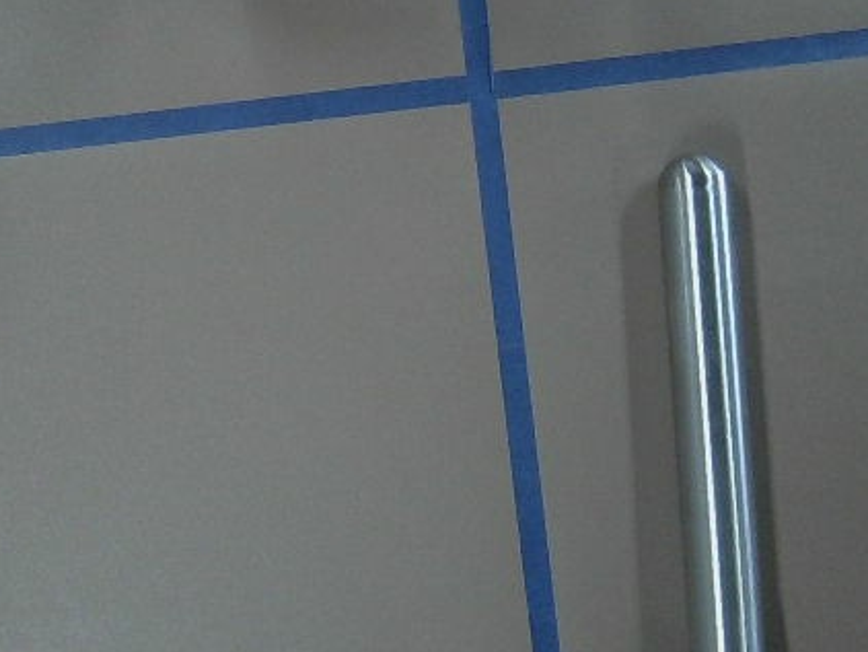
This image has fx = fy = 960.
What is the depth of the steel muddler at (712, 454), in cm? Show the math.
Physical size: about 2.5 cm
Edge pixels: (679, 456), (753, 452)
Size in pixels = sqrt((753 - 679)^2 + (456 - 452)^2) = 74 px
Distance = focal length * physical size / size in pixels = 960 * 2.5 / 74 = 32.4 cm
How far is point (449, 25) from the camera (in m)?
0.341
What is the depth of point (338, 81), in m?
0.342
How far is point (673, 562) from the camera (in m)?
0.347
